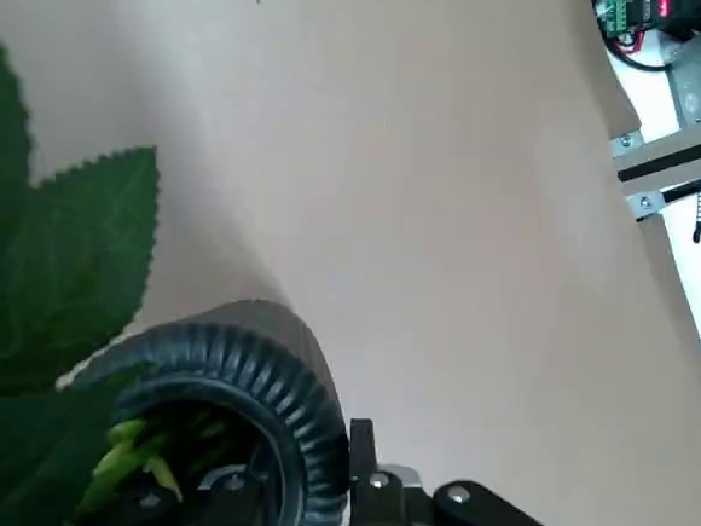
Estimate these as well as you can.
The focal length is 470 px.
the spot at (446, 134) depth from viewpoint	39.2 centimetres
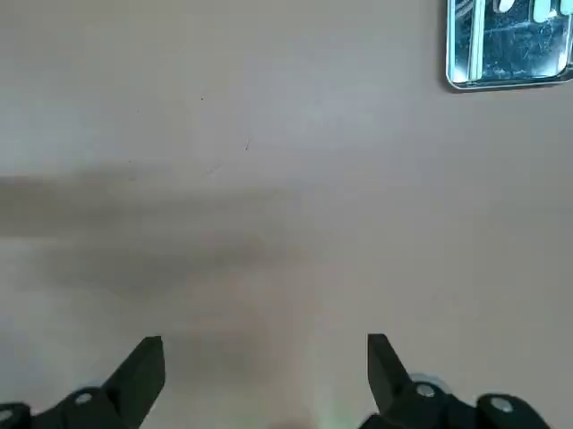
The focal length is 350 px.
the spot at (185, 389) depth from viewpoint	63.3 centimetres
